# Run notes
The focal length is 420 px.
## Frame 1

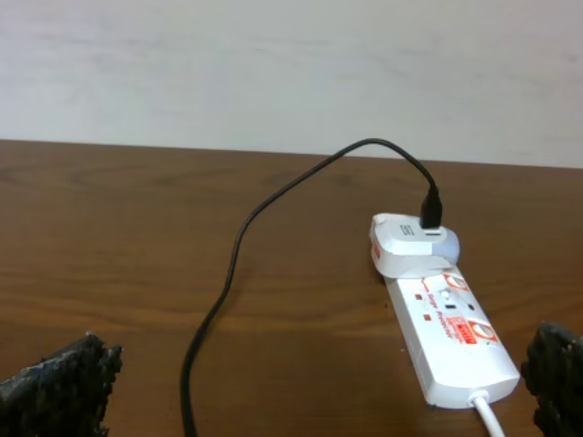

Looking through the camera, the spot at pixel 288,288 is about 14.6 inches away.
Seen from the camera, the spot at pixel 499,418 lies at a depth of 10.6 inches.
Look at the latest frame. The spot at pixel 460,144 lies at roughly 24.1 inches from the camera.
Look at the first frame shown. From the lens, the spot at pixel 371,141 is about 23.8 inches away.
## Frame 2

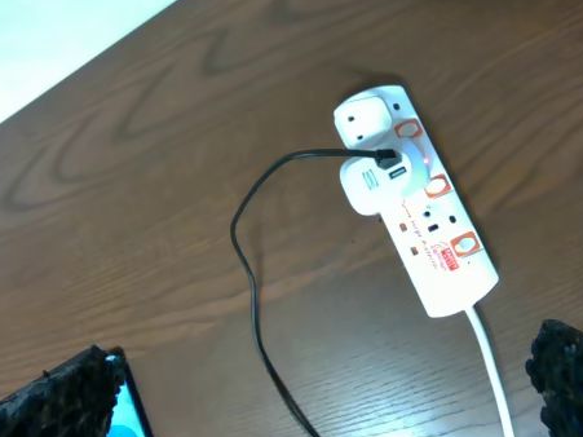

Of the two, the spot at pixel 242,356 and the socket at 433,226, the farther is the spot at pixel 242,356.
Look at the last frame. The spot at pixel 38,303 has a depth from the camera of 21.1 inches.
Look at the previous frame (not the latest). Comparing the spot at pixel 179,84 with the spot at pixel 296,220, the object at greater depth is the spot at pixel 179,84.
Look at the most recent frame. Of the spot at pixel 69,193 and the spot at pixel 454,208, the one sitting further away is the spot at pixel 69,193.
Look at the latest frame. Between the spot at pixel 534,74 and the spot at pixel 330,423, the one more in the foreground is the spot at pixel 534,74.
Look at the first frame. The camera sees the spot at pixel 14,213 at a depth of 17.7 inches.
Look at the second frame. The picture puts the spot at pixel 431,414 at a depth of 14.5 inches.
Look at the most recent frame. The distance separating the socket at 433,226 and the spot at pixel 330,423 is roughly 8.4 inches.
